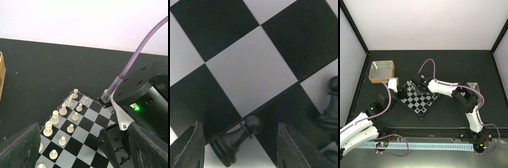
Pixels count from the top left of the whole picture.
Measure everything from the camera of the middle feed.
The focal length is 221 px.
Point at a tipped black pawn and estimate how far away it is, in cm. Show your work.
Pixel: (235, 140)
Opposite edges: (216, 154), (261, 125)
Apparent size = √((261 − 216)² + (154 − 125)²) = 54 px
Real size ≈ 2.4 cm
Depth = focal length × real size / apparent size = 221 × 2.4 / 54 = 9.8 cm
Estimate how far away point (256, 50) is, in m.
0.103
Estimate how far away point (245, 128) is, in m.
0.099
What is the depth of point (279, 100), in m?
0.103
